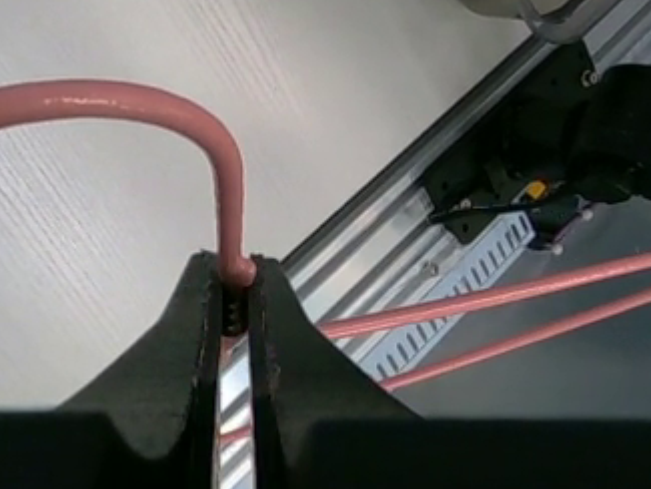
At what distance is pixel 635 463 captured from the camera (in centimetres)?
3.6

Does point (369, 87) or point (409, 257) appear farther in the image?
point (409, 257)

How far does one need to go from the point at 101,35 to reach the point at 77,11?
0.063ft

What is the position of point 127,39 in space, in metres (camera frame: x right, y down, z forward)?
(-0.116, -0.120, 0.441)

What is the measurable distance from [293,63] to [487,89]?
0.181 m

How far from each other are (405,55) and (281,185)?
5.43 inches

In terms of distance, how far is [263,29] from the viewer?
49.2 centimetres

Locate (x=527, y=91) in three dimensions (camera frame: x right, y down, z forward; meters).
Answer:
(0.158, -0.121, 0.622)

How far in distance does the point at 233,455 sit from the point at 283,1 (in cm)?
43.5

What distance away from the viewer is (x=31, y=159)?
0.422 m

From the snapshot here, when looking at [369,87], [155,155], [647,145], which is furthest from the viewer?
[369,87]

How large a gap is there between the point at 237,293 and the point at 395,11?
0.472 metres

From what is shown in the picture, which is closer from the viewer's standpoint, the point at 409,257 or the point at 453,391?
the point at 409,257

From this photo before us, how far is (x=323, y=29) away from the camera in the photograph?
518mm

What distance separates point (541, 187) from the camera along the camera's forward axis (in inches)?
26.51

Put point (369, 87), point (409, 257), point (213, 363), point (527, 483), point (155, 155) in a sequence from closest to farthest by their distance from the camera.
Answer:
point (527, 483), point (213, 363), point (155, 155), point (369, 87), point (409, 257)

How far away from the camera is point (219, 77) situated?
48.0 centimetres

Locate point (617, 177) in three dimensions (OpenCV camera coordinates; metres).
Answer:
(0.190, -0.045, 0.527)

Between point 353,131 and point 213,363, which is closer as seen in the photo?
point 213,363

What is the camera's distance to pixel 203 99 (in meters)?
0.477

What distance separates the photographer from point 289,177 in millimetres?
523

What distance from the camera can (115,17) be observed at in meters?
0.435

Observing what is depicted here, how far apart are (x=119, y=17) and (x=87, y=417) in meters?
0.439
